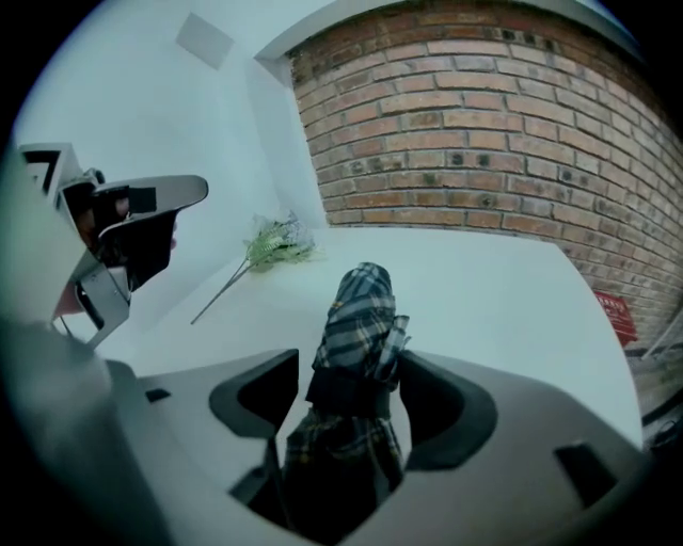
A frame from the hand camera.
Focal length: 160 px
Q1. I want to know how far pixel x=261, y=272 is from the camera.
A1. Roughly 12.9 inches from the viewpoint.

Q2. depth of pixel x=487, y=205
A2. The camera is 15.2 inches from pixel x=487, y=205.

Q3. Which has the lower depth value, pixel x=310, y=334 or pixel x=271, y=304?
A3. Pixel x=310, y=334 is the nearer one.

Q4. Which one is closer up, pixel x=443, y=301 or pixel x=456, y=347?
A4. Pixel x=456, y=347 is closer to the camera.

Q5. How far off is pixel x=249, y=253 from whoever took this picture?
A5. I'd estimate 11.8 inches.

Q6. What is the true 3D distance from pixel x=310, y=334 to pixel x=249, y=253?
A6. Around 8.8 inches.

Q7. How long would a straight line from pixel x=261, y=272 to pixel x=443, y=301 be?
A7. I get 13.3 inches.

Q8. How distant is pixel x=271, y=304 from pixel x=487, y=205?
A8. ~24.9 inches

